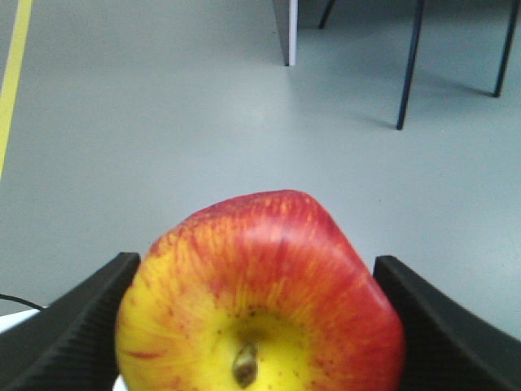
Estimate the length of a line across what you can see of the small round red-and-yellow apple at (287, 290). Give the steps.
True size ≈ 6.4 cm
Edge pixels: (127, 290), (381, 290)
Size in the image = 381 - 127 = 254 px
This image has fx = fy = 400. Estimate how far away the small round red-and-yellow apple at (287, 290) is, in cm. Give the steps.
Depth = focal length × true size / size in the image = 400 × 6.4 / 254 = 10.1 cm
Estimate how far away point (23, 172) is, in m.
1.323
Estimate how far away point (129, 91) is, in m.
1.441
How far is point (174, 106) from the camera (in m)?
1.405
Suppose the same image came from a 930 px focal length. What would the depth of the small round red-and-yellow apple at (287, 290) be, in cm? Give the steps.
Depth = focal length × true size / size in the image = 930 × 6.4 / 254 = 23.4 cm
